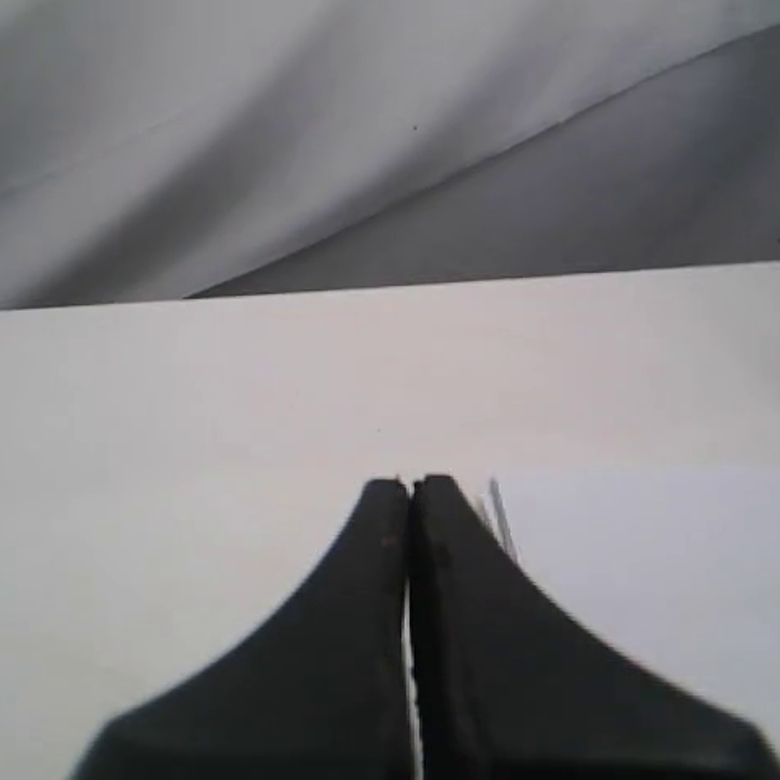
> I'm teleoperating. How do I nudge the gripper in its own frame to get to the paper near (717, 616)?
right by 14.8 centimetres, then down by 18.1 centimetres, then forward by 21.6 centimetres
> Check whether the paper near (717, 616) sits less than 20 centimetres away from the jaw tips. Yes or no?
no
